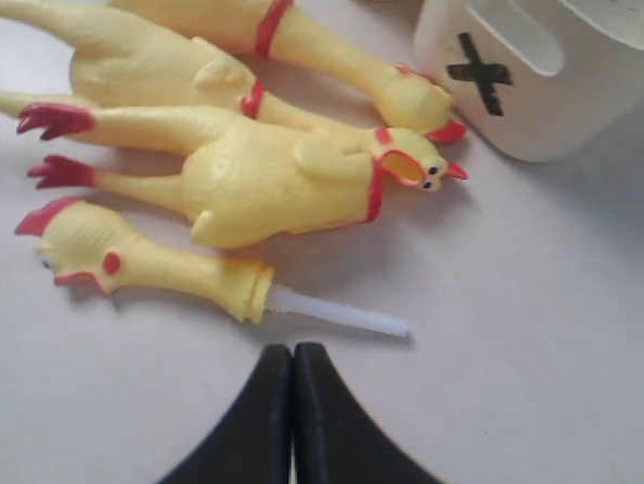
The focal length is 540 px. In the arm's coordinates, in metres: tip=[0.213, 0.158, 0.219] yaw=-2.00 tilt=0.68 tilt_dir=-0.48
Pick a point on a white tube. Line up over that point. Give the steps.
White tube: pixel (284, 300)
Spot straight below the gripper: (266, 404)
Error right in the image ≈ 0.009 m
Error up in the image ≈ 0.065 m
Image right, in the arm's axes = (cos(yaw), sin(yaw)) = (cos(-2.00), sin(-2.00)) = (-0.416, -0.909)
Image up, in the arm's axes = (-sin(yaw), cos(yaw)) = (0.909, -0.416)
Move = error right · image right + error up · image up = 0.009 · (-0.416, -0.909) + 0.065 · (0.909, -0.416) = (0.055, -0.035) m
Target = tip + move = (0.213, 0.158) + (0.055, -0.035) = (0.268, 0.123) m
Distance to move = √(0.055² + (-0.035)²) = 0.065 m
Lined up already (within 0.02 m)? 0.065 ≥ 0.02, so no
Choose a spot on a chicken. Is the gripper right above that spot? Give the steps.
Chicken: pixel (257, 180)
Spot straight below the gripper: (266, 404)
Error right in the image ≈ -0.012 m
Error up in the image ≈ 0.122 m
Image right, in the arm's axes = (cos(yaw), sin(yaw)) = (cos(-2.00), sin(-2.00)) = (-0.416, -0.909)
Image up, in the arm's axes = (-sin(yaw), cos(yaw)) = (0.909, -0.416)
Move = error right · image right + error up · image up = -0.012 · (-0.416, -0.909) + 0.122 · (0.909, -0.416) = (0.116, -0.040) m
Target = tip + move = (0.213, 0.158) + (0.116, -0.040) = (0.329, 0.118) m
Distance to move = √(0.116² + (-0.040)²) = 0.123 m
Lined up (within 0.02 m)? 0.123 ≥ 0.02, so no
